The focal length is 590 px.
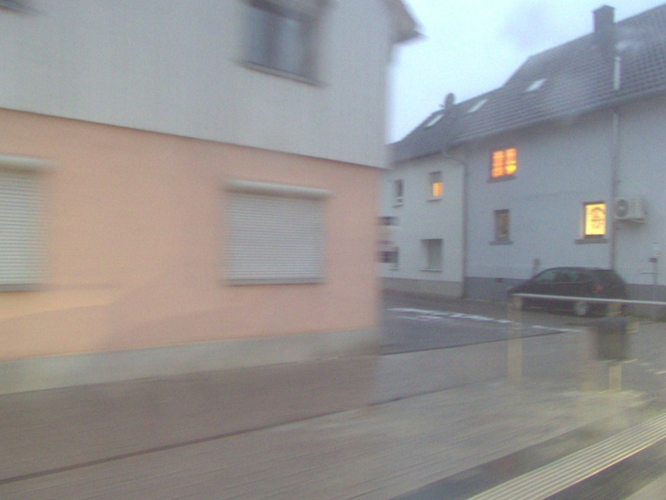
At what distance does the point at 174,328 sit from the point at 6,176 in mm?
2449

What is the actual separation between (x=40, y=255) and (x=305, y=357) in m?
3.76

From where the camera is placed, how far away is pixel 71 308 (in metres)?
6.26

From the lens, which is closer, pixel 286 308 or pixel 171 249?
pixel 171 249

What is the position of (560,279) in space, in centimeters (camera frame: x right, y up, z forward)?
(697, -88, 1843)

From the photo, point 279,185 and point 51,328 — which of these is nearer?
point 51,328

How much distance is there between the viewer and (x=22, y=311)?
19.5 feet

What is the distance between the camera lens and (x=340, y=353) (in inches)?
343

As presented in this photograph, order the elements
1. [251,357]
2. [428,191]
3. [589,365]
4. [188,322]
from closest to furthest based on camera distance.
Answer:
[188,322] < [251,357] < [589,365] < [428,191]

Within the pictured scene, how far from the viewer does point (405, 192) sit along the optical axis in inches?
1159

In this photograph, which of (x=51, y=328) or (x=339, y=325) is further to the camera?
(x=339, y=325)

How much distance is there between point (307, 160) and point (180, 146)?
1.97 meters

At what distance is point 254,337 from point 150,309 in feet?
4.92

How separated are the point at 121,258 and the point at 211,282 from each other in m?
1.21

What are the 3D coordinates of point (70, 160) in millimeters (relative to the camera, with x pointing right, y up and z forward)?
(-2806, 921, 6239)

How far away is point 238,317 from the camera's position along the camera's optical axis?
7650 millimetres

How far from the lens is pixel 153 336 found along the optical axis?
22.5ft

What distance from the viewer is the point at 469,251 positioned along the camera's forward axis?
25.3 m

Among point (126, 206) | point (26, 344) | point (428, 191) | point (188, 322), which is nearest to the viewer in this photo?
point (26, 344)

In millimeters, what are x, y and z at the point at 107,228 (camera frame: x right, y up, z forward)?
(-2519, 234, 6526)

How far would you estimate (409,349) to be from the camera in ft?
31.6

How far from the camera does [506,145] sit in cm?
2375

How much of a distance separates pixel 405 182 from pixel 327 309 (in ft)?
70.3
